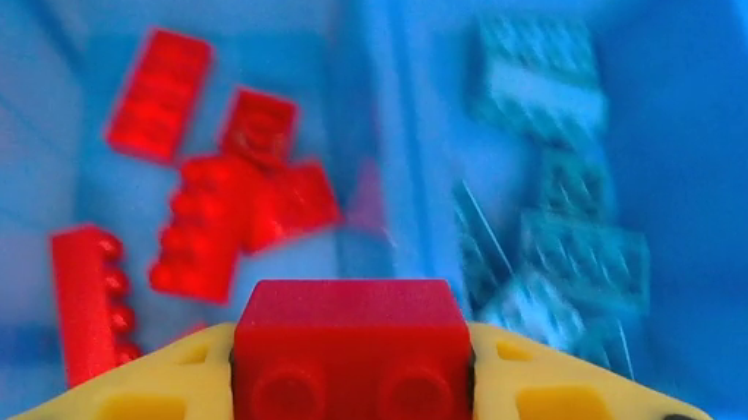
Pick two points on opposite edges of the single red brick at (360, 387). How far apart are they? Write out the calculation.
Actual size: about 3.0 cm
Edges: (233, 387), (472, 387)
Apparent size = 472 - 233 = 239 px
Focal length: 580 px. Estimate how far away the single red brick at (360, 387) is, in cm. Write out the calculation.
Distance = focal length * actual size / apparent size = 580 * 3.0 / 239 = 7.3 cm
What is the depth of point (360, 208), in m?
0.221
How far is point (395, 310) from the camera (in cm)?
7.8
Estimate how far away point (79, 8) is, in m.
0.274
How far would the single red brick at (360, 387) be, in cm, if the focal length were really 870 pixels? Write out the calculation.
Distance = focal length * actual size / apparent size = 870 * 3.0 / 239 = 10.9 cm
